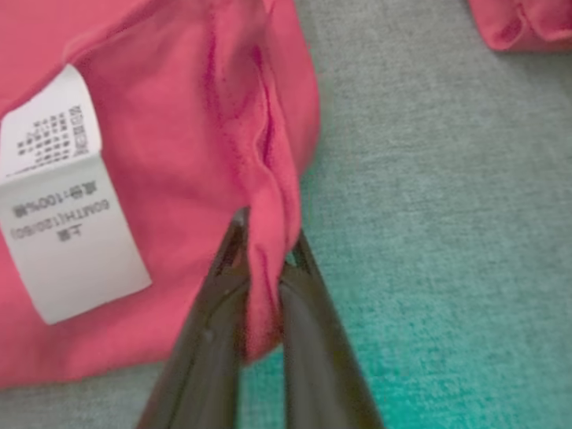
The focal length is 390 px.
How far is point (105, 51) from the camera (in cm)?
10.4
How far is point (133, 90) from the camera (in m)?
0.105
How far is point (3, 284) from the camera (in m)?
0.097
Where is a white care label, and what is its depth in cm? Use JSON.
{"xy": [49, 190], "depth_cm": 8.7}
